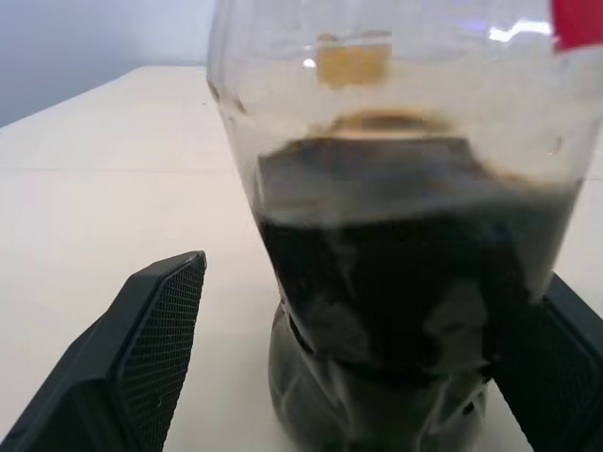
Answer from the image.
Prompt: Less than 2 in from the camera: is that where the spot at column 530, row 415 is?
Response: No

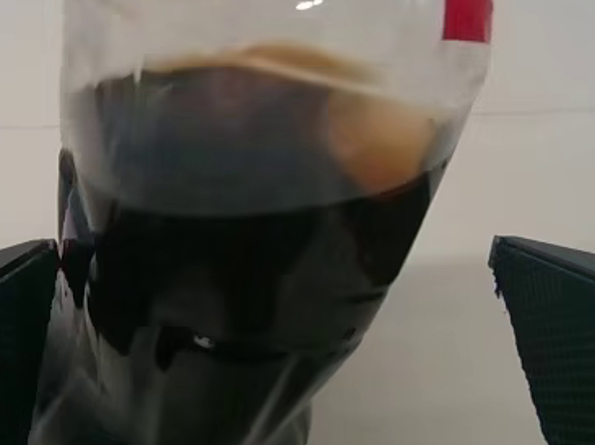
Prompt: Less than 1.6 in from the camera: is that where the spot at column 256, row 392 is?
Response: No

